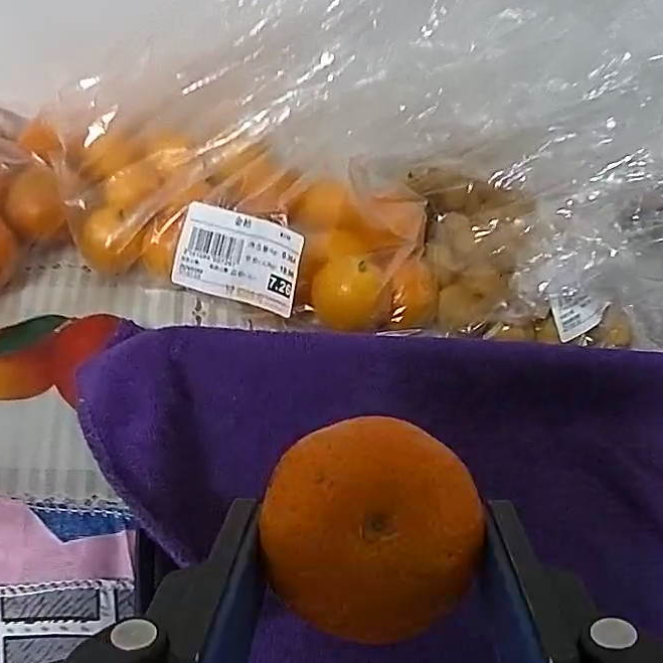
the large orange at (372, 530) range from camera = 0.101m
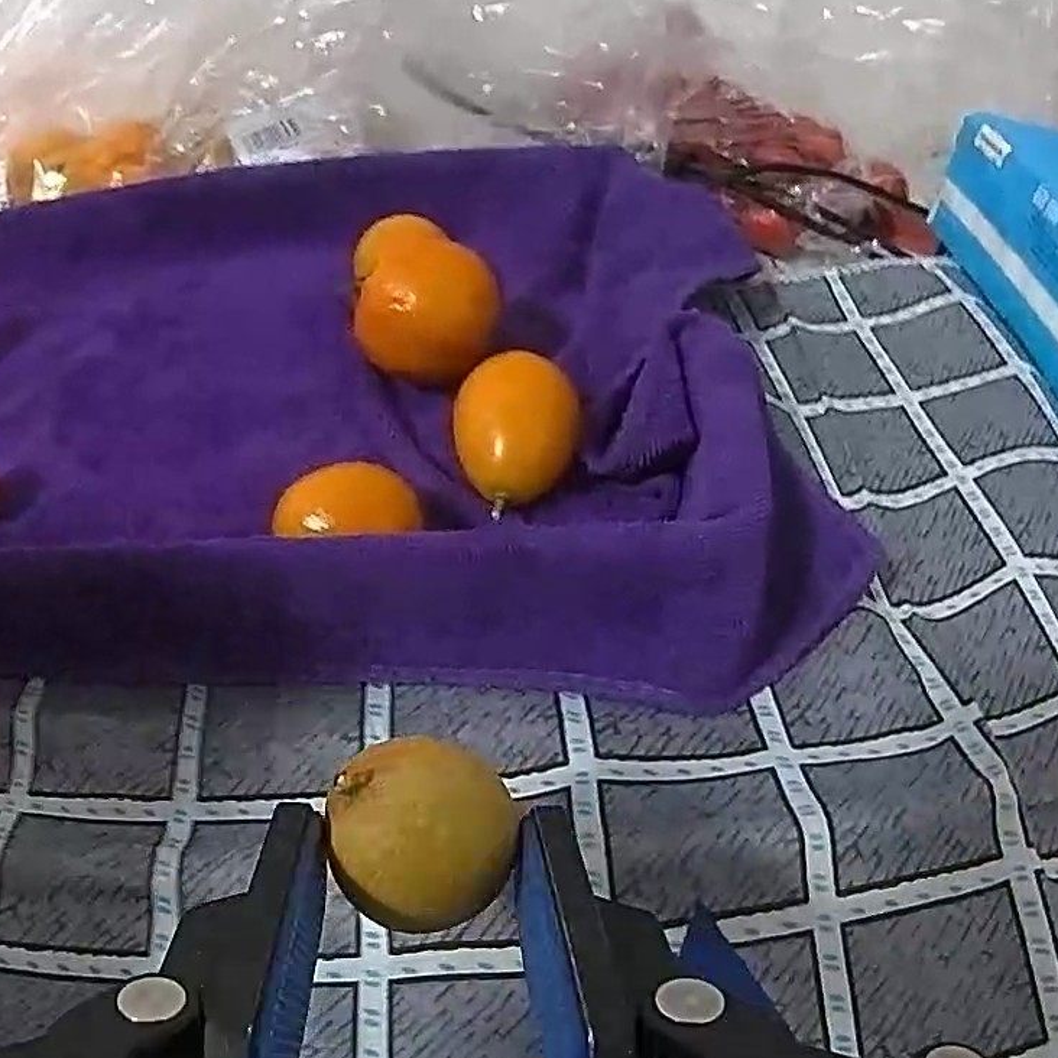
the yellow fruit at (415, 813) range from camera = 0.105m
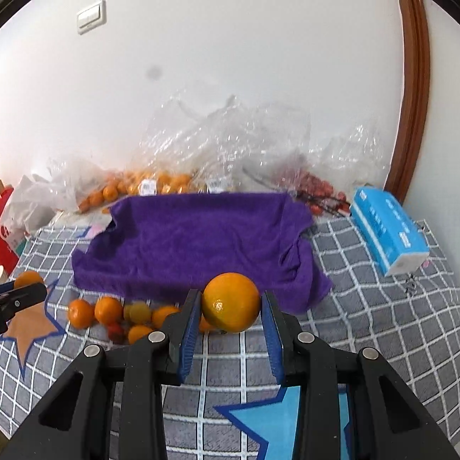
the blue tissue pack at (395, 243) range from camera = 0.246m
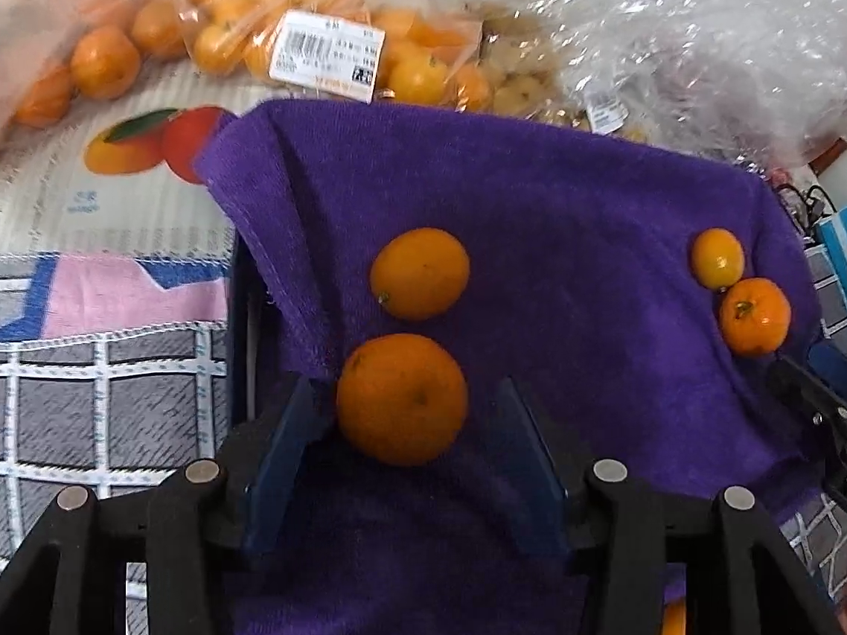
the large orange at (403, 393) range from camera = 0.127m
